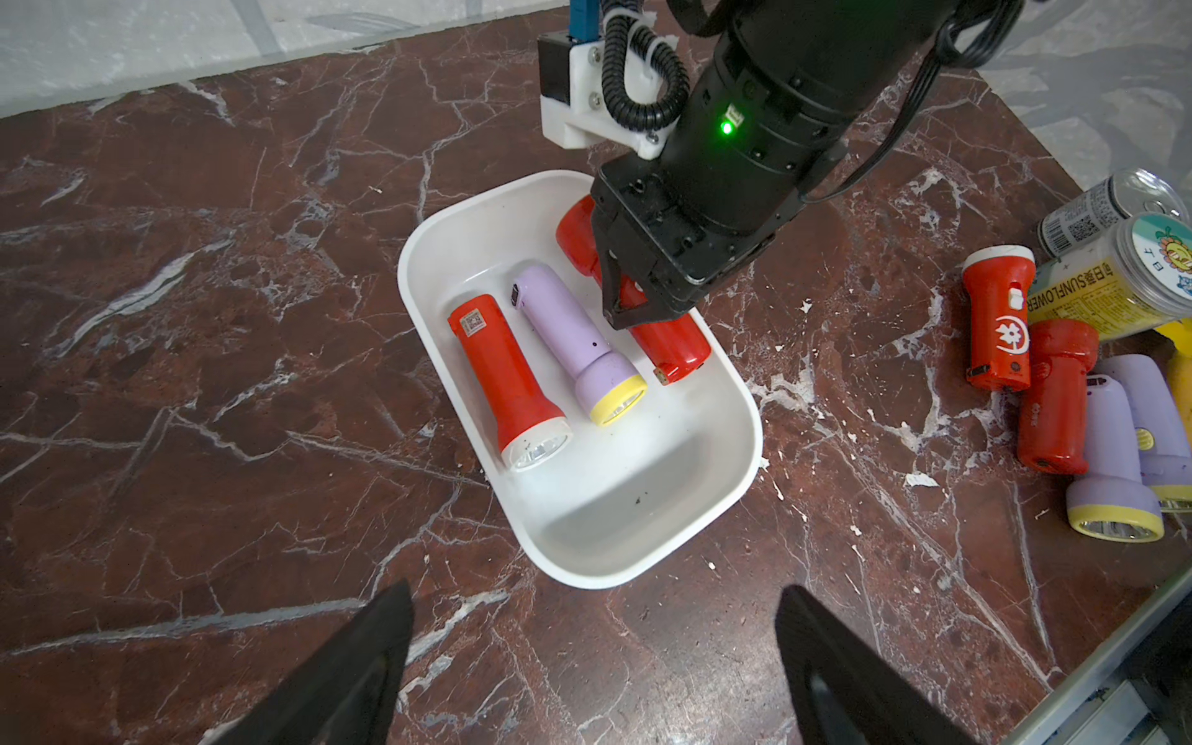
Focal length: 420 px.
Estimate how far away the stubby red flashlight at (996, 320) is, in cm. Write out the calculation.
Actual size ≈ 12.0 cm
Opposite edges: (995, 389), (999, 246)
Size in the image = √((999 − 995)² + (389 − 246)²) = 143 px
Depth = focal length × actual size / size in the image = 420 × 12.0 / 143 = 35.2 cm
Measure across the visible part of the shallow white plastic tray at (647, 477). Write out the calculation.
Actual size ≈ 24.8 cm
Opposite edges: (497, 188), (674, 548)
Size in the image = √((674 − 497)² + (548 − 188)²) = 401 px
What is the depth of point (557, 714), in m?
0.25
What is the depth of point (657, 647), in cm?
27.3
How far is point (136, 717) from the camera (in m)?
0.23
